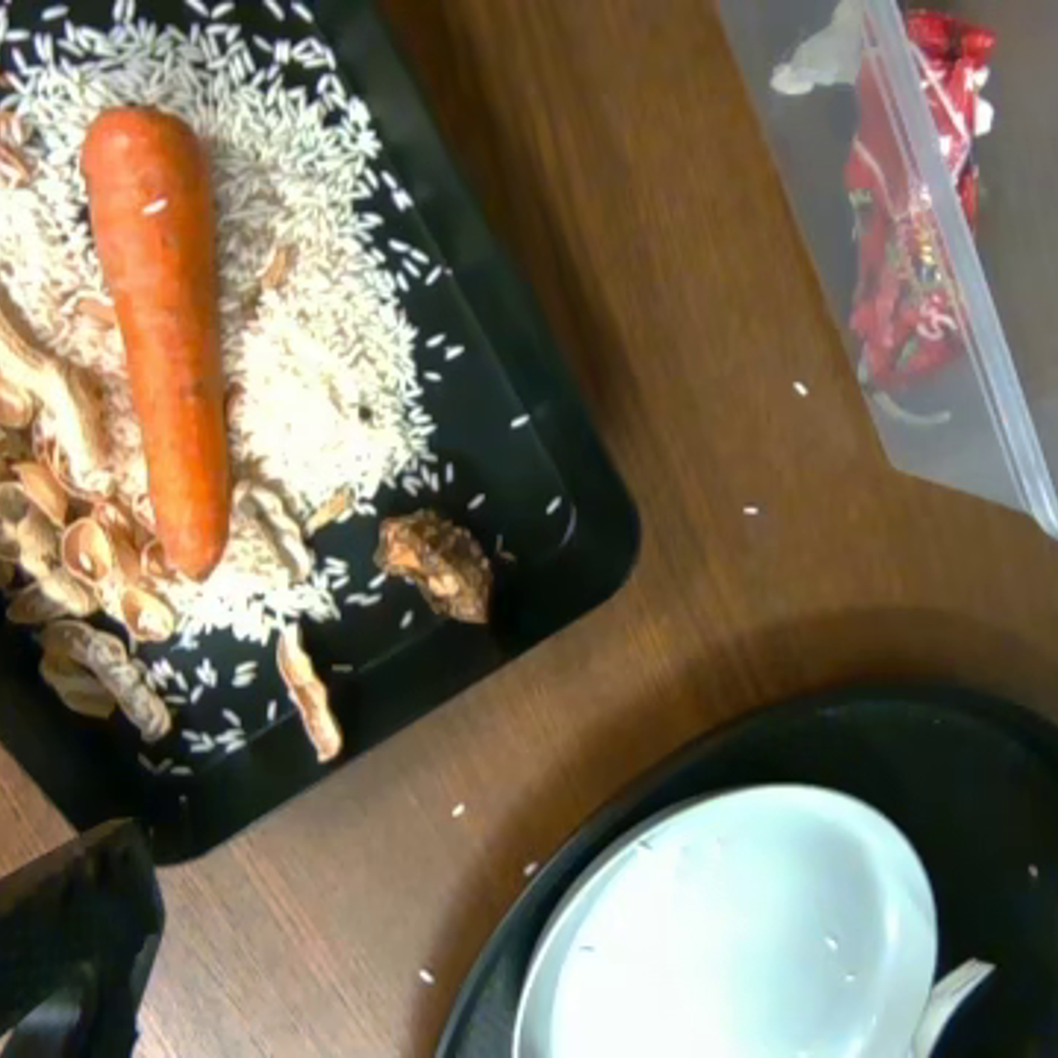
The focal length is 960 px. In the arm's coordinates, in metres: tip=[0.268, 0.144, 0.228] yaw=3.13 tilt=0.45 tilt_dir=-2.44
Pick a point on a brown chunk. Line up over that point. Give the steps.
Brown chunk: at (433, 556)
Going straight down, the gripper lands at: (379, 520)
Error right in the image: about 0.015 m
Error up in the image: about -0.011 m
Image right, in the arm's axes = (cos(yaw), sin(yaw)) = (cos(3.13), sin(3.13)) = (-1.000, 0.012)
Image up, in the arm's axes = (-sin(yaw), cos(yaw)) = (-0.012, -1.000)
Move = error right * image right + error up * image up = 0.015 * (-1.000, 0.012) + (-0.011) * (-0.012, -1.000) = (-0.015, 0.011) m
Target = tip + move = (0.268, 0.144) + (-0.015, 0.011) = (0.253, 0.155) m
Distance to move = sqrt((-0.015)^2 + 0.011^2) = 0.019 m
Lined up before the move (within 0.02 m)? 0.019 < 0.02, so yes
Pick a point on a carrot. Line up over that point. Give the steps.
Carrot: at (145, 160)
Going straight down, the gripper lands at: (379, 520)
Error right in the image: about -0.060 m
Error up in the image: about 0.102 m
Image right, in the arm's axes = (cos(yaw), sin(yaw)) = (cos(3.13), sin(3.13)) = (-1.000, 0.012)
Image up, in the arm's axes = (-sin(yaw), cos(yaw)) = (-0.012, -1.000)
Move = error right * image right + error up * image up = -0.060 * (-1.000, 0.012) + 0.102 * (-0.012, -1.000) = (0.059, -0.103) m
Target = tip + move = (0.268, 0.144) + (0.059, -0.103) = (0.327, 0.041) m
Distance to move = sqrt(0.059^2 + (-0.103)^2) = 0.119 m
Lined up before the move (within 0.02 m)? 0.119 >= 0.02, so no
